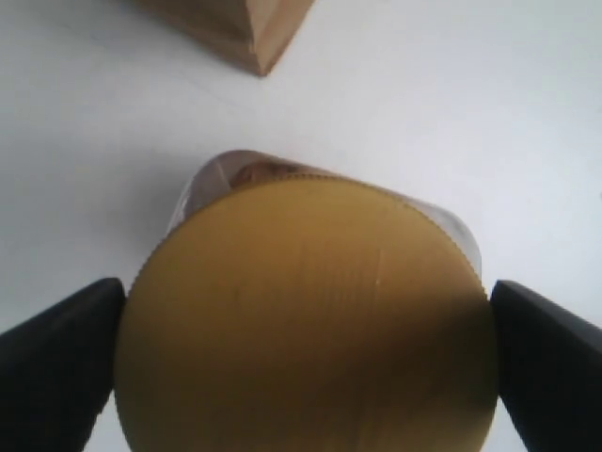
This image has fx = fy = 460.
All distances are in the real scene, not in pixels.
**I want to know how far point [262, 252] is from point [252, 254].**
about 0.2 centimetres

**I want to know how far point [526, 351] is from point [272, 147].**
about 25.3 centimetres

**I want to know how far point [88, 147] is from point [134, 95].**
about 4.7 centimetres

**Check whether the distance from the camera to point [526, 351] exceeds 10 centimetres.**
no

